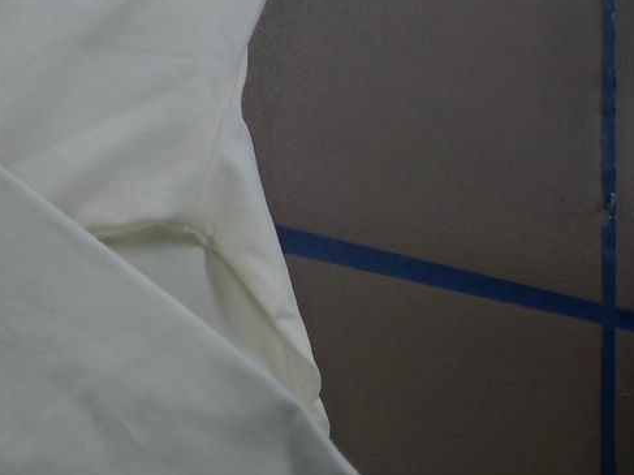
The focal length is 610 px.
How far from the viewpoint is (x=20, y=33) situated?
0.608 ft

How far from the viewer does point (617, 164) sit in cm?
31.9

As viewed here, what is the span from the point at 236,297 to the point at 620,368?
0.200 metres

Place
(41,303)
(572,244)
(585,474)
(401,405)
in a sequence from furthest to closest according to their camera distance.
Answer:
(572,244), (585,474), (401,405), (41,303)

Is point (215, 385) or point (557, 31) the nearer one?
point (215, 385)

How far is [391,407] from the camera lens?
23.3cm

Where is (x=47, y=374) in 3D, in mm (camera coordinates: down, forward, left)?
(39, 172, 77)

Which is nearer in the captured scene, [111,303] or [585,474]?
[111,303]

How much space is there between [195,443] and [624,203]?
0.250 metres

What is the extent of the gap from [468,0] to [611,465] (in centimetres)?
22.7

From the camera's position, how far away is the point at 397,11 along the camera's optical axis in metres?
0.268

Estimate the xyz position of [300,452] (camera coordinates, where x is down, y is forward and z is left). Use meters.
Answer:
(0.065, 0.183, 0.005)

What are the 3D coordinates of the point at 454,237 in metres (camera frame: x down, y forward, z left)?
(0.000, 0.261, -0.059)

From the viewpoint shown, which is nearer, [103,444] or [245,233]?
[103,444]

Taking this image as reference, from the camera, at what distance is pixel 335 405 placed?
222mm

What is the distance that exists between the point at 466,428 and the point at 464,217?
3.46 inches

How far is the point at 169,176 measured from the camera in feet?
0.646

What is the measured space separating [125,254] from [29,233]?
29 mm

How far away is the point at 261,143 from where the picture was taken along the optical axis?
226mm

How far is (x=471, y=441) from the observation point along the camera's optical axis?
9.74 inches

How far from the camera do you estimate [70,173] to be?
0.183m

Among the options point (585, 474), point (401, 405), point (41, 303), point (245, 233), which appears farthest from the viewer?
point (585, 474)

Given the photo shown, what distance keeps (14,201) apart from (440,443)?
177mm
